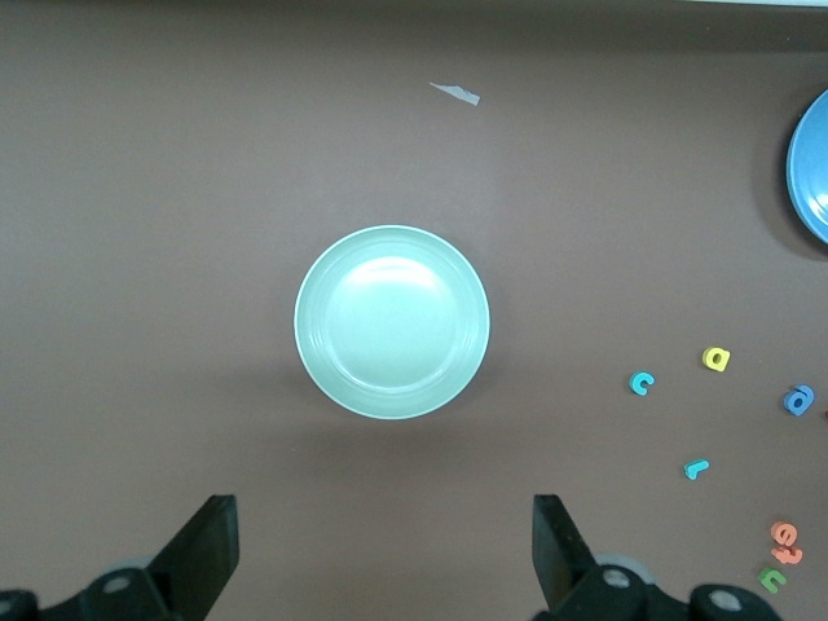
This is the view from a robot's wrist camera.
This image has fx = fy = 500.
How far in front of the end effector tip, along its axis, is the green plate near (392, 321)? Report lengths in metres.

roughly 0.365 m

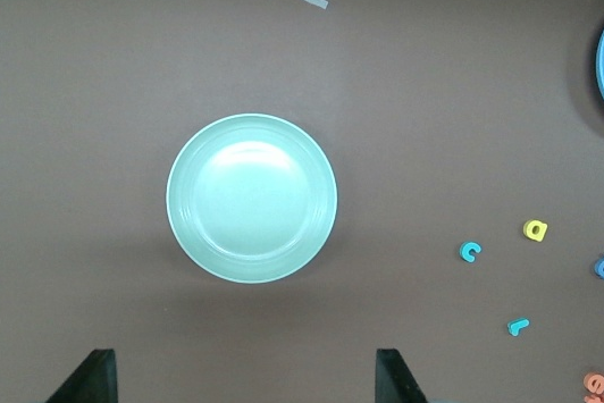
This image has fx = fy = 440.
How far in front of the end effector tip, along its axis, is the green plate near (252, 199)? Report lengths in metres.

roughly 0.367 m

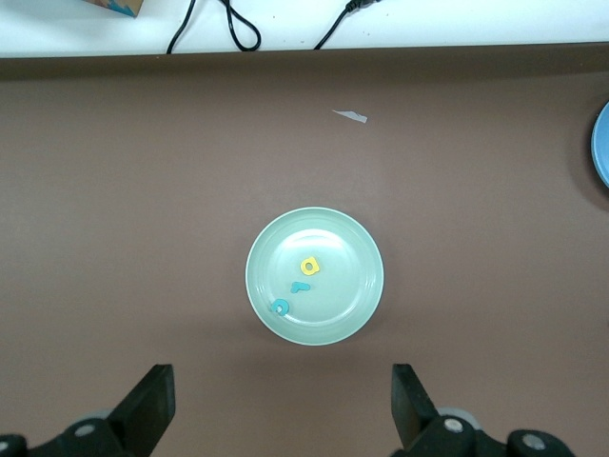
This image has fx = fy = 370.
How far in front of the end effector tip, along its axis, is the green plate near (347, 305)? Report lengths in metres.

roughly 0.372 m

